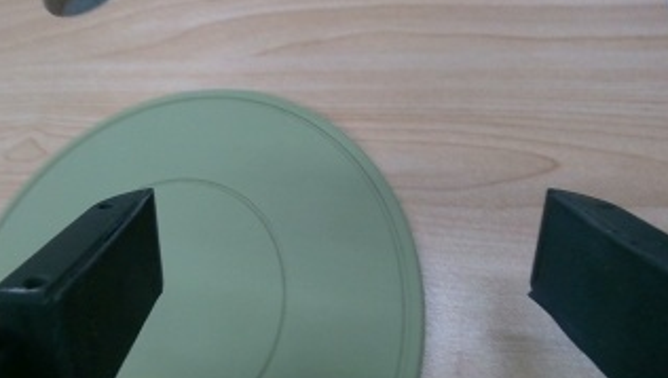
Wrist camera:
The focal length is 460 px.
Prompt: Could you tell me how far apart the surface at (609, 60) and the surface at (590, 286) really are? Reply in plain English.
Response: Roughly 10.5cm in a straight line.

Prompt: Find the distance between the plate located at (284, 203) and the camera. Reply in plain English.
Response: Maybe 14.8cm.

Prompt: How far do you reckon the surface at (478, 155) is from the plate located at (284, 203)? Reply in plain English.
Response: My estimate is 6.4cm.

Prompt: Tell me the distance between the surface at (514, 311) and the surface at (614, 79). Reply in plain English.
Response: Somewhere around 8.4cm.

